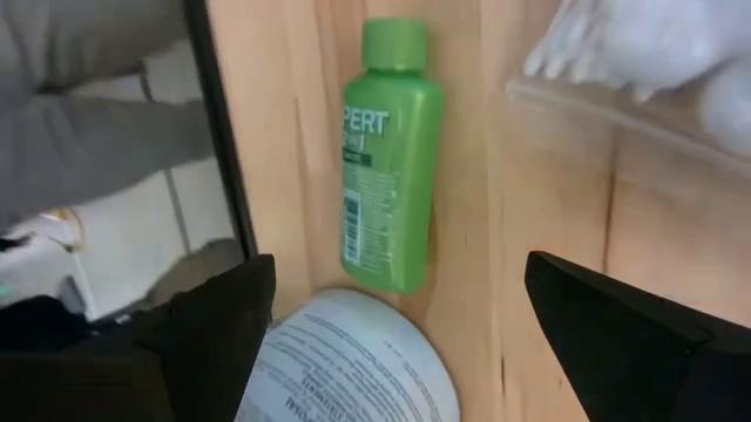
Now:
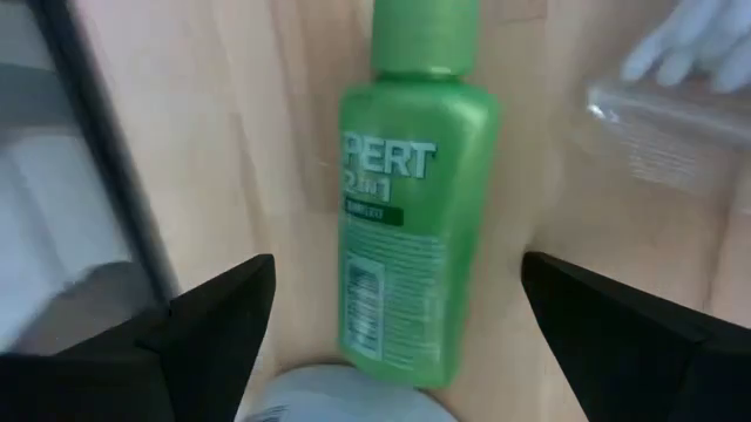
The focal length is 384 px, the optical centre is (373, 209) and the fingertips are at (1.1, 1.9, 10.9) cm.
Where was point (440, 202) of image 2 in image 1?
[394, 153]
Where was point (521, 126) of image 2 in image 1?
[468, 109]
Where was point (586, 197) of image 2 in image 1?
[515, 164]
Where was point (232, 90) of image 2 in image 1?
[295, 83]
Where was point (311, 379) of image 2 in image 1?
[330, 296]
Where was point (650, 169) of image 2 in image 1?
[544, 139]
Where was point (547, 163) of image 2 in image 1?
[487, 138]
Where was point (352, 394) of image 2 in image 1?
[356, 309]
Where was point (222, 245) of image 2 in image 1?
[282, 193]
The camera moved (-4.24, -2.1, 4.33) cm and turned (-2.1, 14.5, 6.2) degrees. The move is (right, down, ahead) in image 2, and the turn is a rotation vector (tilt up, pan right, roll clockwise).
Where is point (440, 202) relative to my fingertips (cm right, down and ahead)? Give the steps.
Match in image 1: (394, 153)
Lens distortion: small
Without the rotation = (394, 153) rotated by (2.1, -14.5, -6.2) degrees = (289, 141)
Parallax in x = 289 - 440 = -151 px
Pixels from centre = 289 - 373 = -84 px
Depth = (focal length · move right - pixels from centre · move ahead) / parallax = (384 · (-4.24) - (-84) · 4.33) / (-151) = (-1628.16 - (-363.72)) / (-151) = -1264.44 / (-151) = 8.4 cm
Right of the camera = (x - centre x) · depth / focal length = (440 - 373) · 8.4 / 384 = 1.5 cm
Down from the camera = (y - centre y) · depth / focal length = (202 - 209) · 8.4 / 384 = -0.2 cm
Offset = (right, down, depth) - fingertips = (1.5, -0.2, 8.4) - (1.1, 1.9, 10.9) = (0.4, -2.1, -2.5) cm
Between the fingers? no
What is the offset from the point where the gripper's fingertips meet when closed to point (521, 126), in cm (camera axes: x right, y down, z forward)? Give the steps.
Match in image 1: (468, 109)
Lens distortion: small
Without the rotation = (468, 109) rotated by (2.1, -14.5, -6.2) degrees = (358, 92)
Parallax in x = 358 - 521 = -163 px
Pixels from centre = 358 - 373 = -15 px
Depth = (focal length · move right - pixels from centre · move ahead) / parallax = (384 · (-4.24) - (-15) · 4.33) / (-163) = (-1628.16 - (-64.95)) / (-163) = -1563.21 / (-163) = 9.6 cm
Right of the camera = (x - centre x) · depth / focal length = (521 - 373) · 9.6 / 384 = 3.7 cm
Down from the camera = (y - centre y) · depth / focal length = (126 - 209) · 9.6 / 384 = -2.1 cm
Offset = (right, down, depth) - fingertips = (3.7, -2.1, 9.6) - (1.1, 1.9, 10.9) = (2.6, -4.0, -1.3) cm
Between the fingers? no
